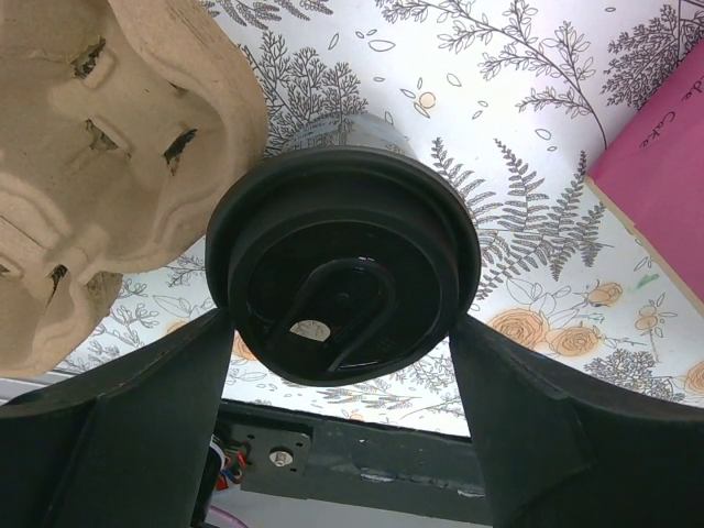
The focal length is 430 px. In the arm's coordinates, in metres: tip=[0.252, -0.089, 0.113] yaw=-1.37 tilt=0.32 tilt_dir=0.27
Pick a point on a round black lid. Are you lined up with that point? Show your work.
Round black lid: pixel (343, 263)
Where the gripper would land: (339, 320)
Gap right in the picture ≈ 0.001 m
Gap up in the picture ≈ 0.027 m
Picture right, in the arm's axes = (cos(yaw), sin(yaw)) = (cos(-1.37), sin(-1.37)) = (0.199, -0.980)
Picture up, in the arm's axes = (-sin(yaw), cos(yaw)) = (0.980, 0.199)
Move = gap right × picture right + gap up × picture up = 0.001 × (0.199, -0.980) + 0.027 × (0.980, 0.199) = (0.027, 0.004) m
Target = tip + move = (0.252, -0.089) + (0.027, 0.004) = (0.279, -0.085) m
Distance to move = √(0.027² + 0.004²) = 0.027 m
Lined up (within 0.02 m)? 0.027 ≥ 0.02, so no
